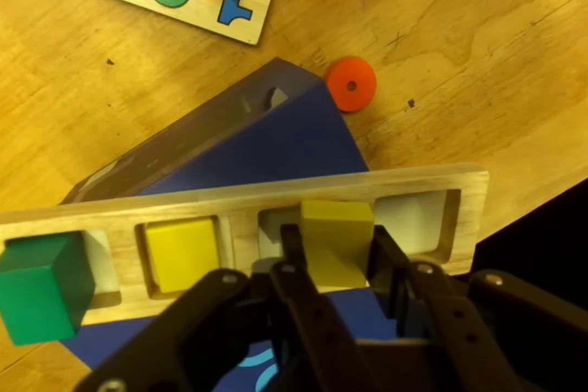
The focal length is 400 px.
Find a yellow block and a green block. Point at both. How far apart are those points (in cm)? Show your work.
Yellow block: at (181, 239), depth ≈ 16.8 cm
Green block: at (40, 282), depth ≈ 14.4 cm
Offset in the image plane ≈ 4.7 cm
Depth offset = 16.8 - 14.4 = 2.4 cm
Distance = √(offset in the image plane² + depth offset²) = √(4.7² + 2.4²) = 5.3 cm
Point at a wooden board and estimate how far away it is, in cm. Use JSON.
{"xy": [110, 220], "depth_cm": 16.0}
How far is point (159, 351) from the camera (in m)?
0.090
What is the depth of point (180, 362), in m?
0.089
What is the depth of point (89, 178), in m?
0.279
